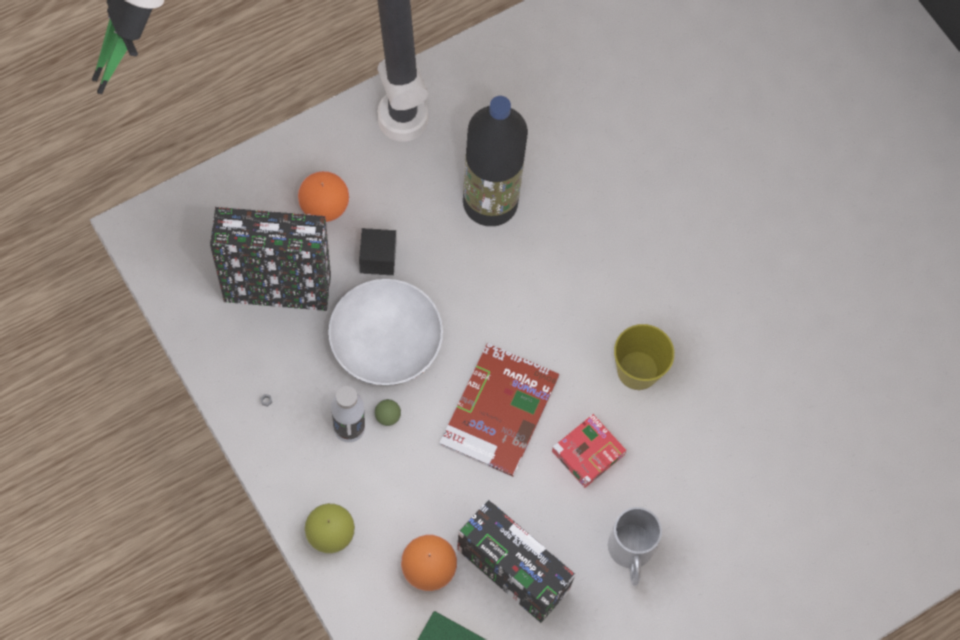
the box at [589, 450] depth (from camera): 2.61 m
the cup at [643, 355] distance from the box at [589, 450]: 0.18 m
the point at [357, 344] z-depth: 2.68 m
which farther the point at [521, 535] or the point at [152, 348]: the point at [152, 348]
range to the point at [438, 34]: 3.65 m
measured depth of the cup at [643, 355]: 2.70 m
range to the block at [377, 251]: 2.69 m
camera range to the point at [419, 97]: 2.71 m
